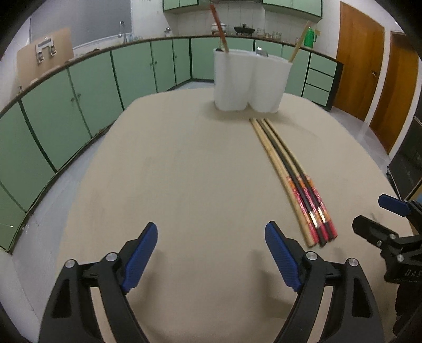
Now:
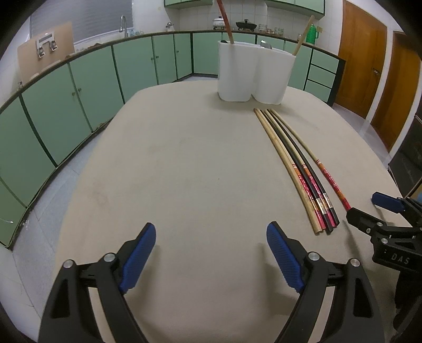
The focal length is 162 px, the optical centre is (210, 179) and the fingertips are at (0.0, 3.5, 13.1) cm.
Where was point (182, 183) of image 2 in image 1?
[178, 193]
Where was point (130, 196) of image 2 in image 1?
[129, 205]
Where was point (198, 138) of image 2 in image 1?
[194, 150]
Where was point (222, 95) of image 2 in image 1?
[218, 104]
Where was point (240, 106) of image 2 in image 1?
[236, 116]
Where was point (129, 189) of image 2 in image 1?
[127, 197]
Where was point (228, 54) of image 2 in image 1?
[223, 63]
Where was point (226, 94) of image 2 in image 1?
[222, 104]
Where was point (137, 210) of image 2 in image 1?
[136, 217]
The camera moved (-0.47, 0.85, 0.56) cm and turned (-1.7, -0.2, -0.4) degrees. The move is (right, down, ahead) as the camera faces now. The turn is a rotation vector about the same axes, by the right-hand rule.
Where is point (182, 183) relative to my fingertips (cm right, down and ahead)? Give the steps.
Match in image 1: (178, 193)
Lens distortion: small
Without the rotation = (178, 193) rotated by (1.7, 0.2, 0.4) degrees = (179, 188)
Parallax in y = 188 - 183 = 5 px, too small to triangulate
Estimated depth ~ 16.7 cm
Right of the camera = (x - centre x) * depth / focal length = (182 - 210) * 16.7 / 162 = -2.9 cm
Down from the camera = (y - centre y) * depth / focal length = (183 - 179) * 16.7 / 162 = 0.4 cm
From the fingertips = (right, down, depth) - fingertips = (-2.9, 0.4, 16.7) - (0.0, 3.5, 13.1) = (-2.9, -3.1, 3.6) cm
If I closed now, would that point be between the fingertips? no
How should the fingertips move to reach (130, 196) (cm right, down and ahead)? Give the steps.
Match in image 1: (129, 205)
Lens distortion: too large to triangulate
Estimated depth ~ 15.5 cm
Right of the camera ~ -8.4 cm
Down from the camera ~ 1.8 cm
From the fingertips = (right, down, depth) - fingertips = (-8.4, 1.8, 15.5) - (0.0, 3.5, 13.1) = (-8.4, -1.7, 2.4) cm
If I closed now, would that point be between the fingertips? no
